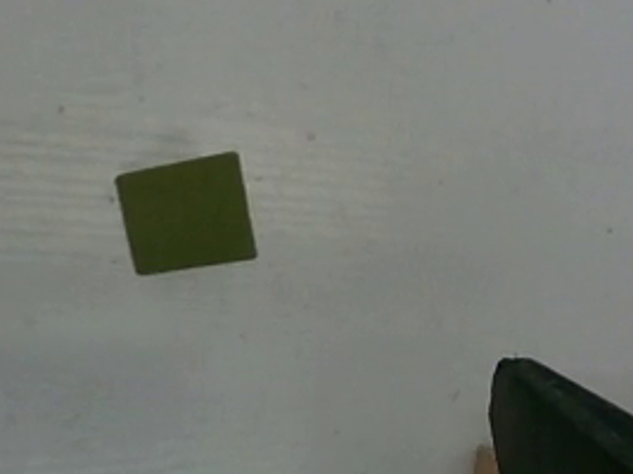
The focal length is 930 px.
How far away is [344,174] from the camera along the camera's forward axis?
288 millimetres

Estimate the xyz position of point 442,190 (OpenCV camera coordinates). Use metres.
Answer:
(0.040, -0.015, 0.302)

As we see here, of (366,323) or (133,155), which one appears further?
(366,323)

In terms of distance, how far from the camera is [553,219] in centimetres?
32.1

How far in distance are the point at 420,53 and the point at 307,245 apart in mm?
73

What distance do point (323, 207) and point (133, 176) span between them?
0.061 m

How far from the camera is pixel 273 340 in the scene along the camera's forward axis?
27.8cm

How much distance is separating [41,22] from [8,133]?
32mm

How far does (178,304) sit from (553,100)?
0.484 feet

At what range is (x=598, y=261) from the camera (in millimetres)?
330

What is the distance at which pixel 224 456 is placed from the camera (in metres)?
0.271

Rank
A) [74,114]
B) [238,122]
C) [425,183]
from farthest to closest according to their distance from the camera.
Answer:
[425,183]
[238,122]
[74,114]

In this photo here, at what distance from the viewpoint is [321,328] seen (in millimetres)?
285

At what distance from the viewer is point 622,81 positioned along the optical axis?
13.12 inches

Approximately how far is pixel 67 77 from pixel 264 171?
0.208 ft

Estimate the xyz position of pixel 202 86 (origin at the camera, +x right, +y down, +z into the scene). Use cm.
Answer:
(-3.3, -4.4, 26.8)

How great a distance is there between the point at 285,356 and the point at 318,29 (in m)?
0.100

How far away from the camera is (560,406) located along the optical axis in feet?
0.395

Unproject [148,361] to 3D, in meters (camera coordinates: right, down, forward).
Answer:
(-0.048, 0.036, 0.261)

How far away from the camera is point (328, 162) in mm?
285

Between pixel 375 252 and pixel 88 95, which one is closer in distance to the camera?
pixel 88 95

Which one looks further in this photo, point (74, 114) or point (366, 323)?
point (366, 323)

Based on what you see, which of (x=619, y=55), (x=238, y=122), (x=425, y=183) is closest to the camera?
(x=238, y=122)
